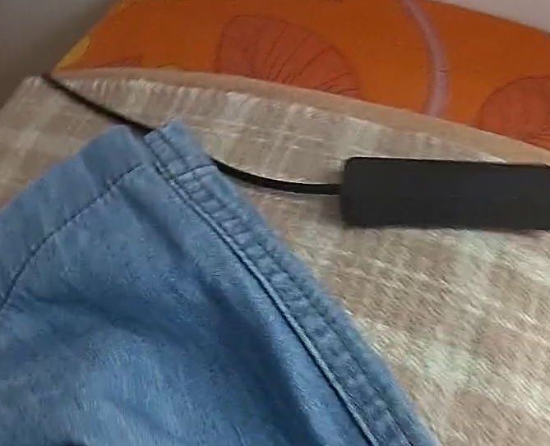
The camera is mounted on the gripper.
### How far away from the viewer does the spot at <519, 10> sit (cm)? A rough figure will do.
Somewhere near 21cm.

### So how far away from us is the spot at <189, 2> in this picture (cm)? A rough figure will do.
Around 24cm.

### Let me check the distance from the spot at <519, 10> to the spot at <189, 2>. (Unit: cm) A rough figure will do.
16cm or so.

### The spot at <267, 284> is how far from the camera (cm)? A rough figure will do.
Roughly 12cm.

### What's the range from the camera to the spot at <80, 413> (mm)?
The depth is 110mm.

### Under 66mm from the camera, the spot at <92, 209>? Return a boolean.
false

